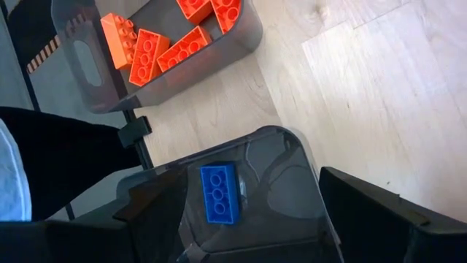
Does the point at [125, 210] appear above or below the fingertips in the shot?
below
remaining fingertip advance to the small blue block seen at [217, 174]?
12.9 cm
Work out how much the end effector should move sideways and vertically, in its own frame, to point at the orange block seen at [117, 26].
15.3 cm left and 7.7 cm up
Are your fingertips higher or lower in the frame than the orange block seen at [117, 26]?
lower
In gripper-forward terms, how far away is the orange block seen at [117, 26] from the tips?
21.7 cm
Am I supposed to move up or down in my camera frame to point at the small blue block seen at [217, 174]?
down
